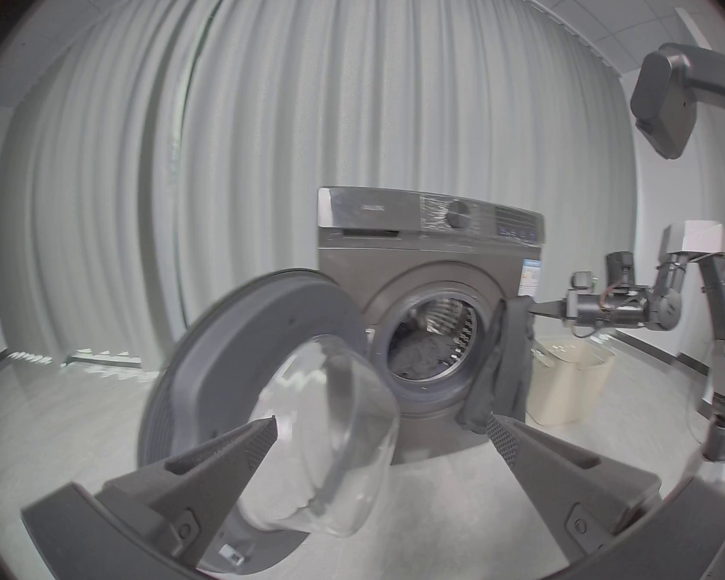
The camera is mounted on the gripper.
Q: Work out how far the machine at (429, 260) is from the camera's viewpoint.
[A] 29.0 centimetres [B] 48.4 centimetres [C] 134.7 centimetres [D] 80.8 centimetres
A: B
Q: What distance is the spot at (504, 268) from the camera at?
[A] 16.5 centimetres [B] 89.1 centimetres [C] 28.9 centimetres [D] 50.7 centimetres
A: D
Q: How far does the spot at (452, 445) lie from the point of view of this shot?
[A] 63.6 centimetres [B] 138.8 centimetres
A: A
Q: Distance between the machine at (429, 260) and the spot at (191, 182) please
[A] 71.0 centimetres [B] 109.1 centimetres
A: B
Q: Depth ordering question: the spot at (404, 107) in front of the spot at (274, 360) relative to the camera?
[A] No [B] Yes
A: A
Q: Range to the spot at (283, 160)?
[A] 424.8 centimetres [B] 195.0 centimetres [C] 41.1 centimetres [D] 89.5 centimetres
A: D
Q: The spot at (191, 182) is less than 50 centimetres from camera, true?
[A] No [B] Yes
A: A
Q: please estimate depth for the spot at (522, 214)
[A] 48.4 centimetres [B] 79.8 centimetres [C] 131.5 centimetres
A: A
